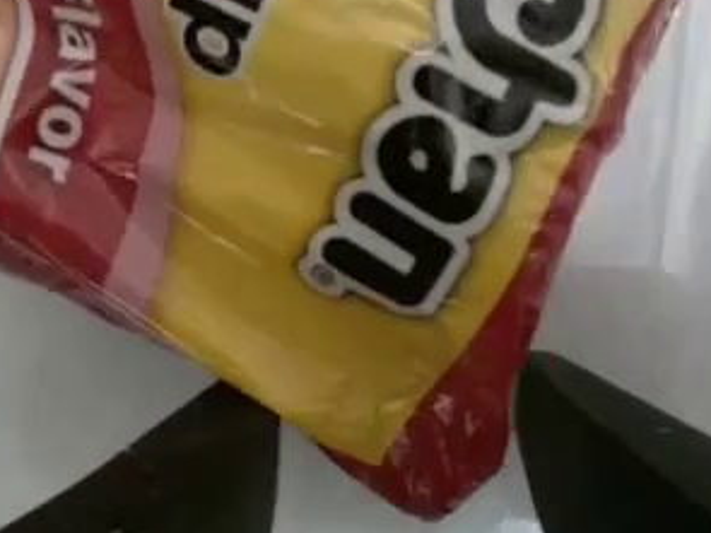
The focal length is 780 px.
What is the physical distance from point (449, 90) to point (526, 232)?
1.4 centimetres

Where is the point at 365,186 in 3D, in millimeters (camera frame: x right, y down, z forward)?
(1, -7, 70)

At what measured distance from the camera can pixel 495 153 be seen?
0.069 metres

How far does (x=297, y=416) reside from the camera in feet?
0.251

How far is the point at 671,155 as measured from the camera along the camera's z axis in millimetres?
98

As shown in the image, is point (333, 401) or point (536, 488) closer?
point (333, 401)

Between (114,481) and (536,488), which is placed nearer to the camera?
(114,481)

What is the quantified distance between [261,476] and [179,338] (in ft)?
0.069

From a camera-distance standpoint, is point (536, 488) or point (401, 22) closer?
point (401, 22)

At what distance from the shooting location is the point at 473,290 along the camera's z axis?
0.072m

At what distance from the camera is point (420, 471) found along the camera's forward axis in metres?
0.079

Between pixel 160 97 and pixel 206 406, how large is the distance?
1.32 inches

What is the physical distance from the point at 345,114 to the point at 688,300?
5.5 centimetres

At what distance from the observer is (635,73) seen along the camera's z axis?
0.070 meters

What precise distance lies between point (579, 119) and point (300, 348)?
33 mm

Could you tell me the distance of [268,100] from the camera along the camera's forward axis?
0.068m

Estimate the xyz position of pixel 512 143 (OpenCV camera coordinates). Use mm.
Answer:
(14, -11, 69)

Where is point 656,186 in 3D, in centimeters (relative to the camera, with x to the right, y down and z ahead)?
(3.7, -1.0, 9.8)

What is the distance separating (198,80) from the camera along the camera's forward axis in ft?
0.227

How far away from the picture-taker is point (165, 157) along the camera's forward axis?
7.1 centimetres
